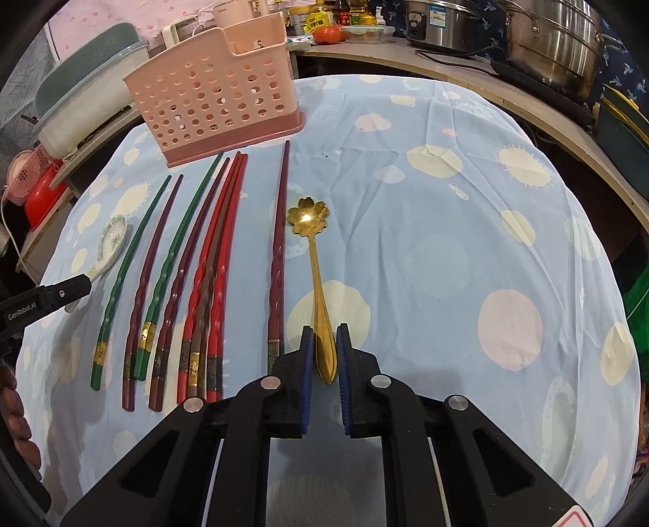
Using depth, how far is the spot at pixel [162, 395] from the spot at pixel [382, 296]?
14.3 cm
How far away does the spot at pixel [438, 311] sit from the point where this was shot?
12.5 cm
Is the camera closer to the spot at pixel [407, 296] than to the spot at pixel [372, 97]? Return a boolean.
true
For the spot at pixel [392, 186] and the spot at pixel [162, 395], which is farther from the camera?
the spot at pixel [392, 186]
